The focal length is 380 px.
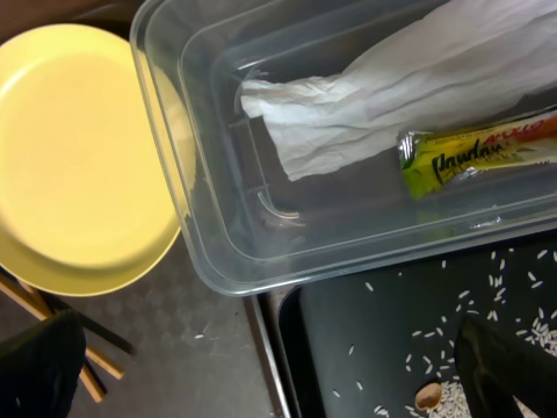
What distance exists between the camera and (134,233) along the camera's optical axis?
0.273 meters

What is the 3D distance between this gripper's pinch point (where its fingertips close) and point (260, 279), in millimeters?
68

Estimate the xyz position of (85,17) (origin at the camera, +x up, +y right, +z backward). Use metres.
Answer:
(0.137, -0.138, -0.261)

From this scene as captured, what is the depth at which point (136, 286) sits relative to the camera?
0.914 feet

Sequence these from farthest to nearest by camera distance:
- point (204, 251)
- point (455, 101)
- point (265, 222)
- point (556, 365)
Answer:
point (265, 222) > point (455, 101) > point (204, 251) > point (556, 365)

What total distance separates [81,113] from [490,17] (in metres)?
0.269

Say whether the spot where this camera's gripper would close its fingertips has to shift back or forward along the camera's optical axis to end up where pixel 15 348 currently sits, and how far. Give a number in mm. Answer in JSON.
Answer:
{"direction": "back", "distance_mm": 25}

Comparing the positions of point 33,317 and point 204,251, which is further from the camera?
point 33,317

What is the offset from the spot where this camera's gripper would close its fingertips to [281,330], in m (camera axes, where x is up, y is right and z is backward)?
(-0.051, 0.006, -0.172)

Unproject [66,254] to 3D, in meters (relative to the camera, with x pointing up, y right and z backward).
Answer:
(-0.035, -0.163, -0.282)

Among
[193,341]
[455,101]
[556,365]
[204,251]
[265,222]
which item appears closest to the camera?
[556,365]

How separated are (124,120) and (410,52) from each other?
19.3cm

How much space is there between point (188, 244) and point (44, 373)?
3.47 inches

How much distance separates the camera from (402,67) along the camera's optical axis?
218 millimetres

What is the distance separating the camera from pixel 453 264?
0.249 metres

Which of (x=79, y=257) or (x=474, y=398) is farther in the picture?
(x=79, y=257)

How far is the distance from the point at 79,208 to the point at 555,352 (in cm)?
34.1

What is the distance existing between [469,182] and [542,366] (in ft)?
0.603

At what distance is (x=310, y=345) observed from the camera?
268 millimetres

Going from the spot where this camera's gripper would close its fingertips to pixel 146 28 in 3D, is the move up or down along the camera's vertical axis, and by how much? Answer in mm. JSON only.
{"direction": "up", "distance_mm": 110}

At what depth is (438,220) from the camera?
233 millimetres

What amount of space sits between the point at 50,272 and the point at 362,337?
9.27 inches

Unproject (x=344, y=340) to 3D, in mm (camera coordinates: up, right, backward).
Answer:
(-92, 45, -264)

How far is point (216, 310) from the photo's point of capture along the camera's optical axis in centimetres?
27.2

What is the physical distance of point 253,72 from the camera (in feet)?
0.819

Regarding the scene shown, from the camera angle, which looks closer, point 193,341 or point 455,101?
point 455,101

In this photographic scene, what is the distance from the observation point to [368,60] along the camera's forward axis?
0.724 feet
